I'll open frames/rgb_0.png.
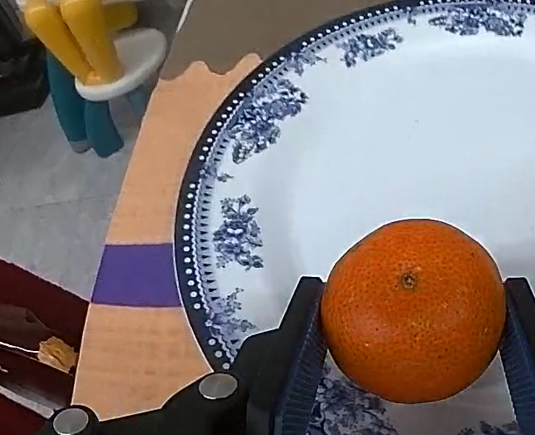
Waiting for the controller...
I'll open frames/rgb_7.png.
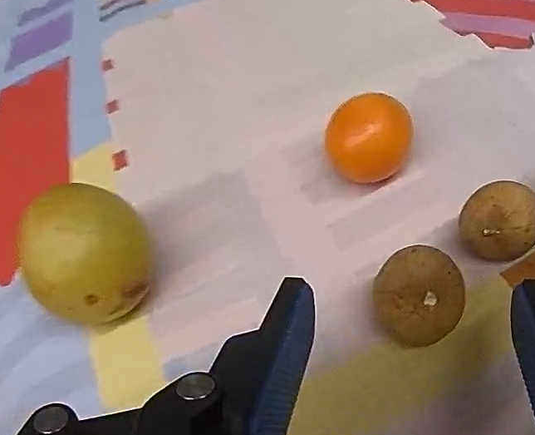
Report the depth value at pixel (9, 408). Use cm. about 16.7 centimetres
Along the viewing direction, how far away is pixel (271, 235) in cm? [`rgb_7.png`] about 18.7 centimetres
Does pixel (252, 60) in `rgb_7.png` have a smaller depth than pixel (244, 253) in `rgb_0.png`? no
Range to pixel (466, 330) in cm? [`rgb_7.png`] about 14.5 centimetres
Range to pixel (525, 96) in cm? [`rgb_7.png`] about 20.1 centimetres
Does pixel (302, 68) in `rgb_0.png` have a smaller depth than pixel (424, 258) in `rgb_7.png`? no
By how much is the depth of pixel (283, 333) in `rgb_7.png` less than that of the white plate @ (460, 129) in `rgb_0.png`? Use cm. 7.3 centimetres
